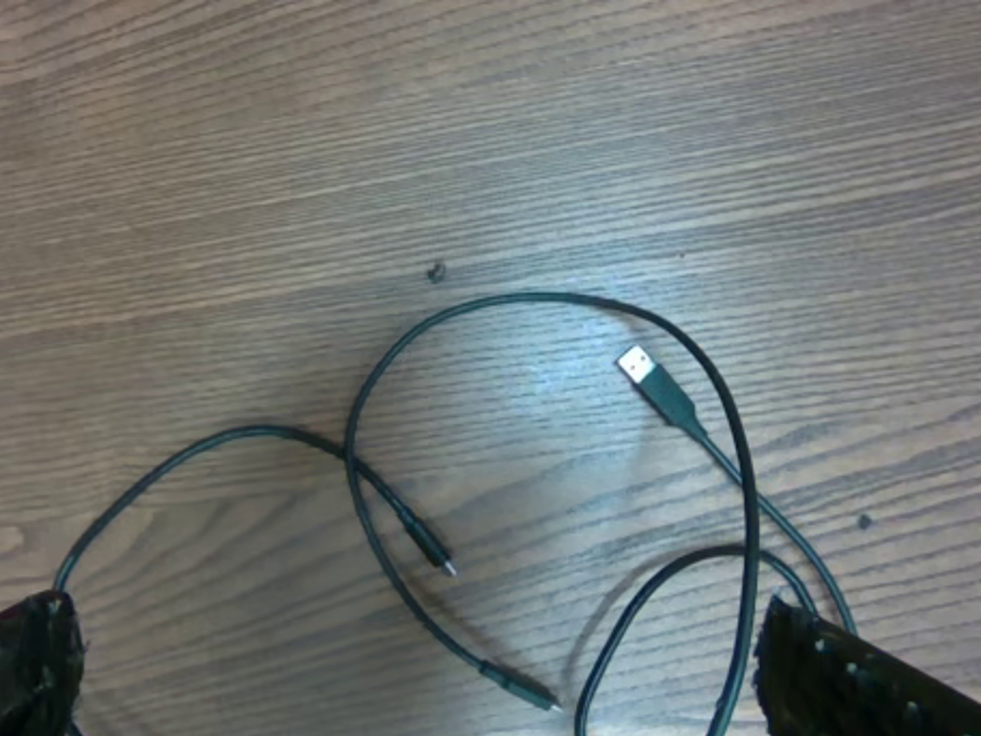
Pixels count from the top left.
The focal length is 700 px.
> Please report the distance between the fingertips and the small plug at (510, 681). Report lengths in m. Just the number.
0.238
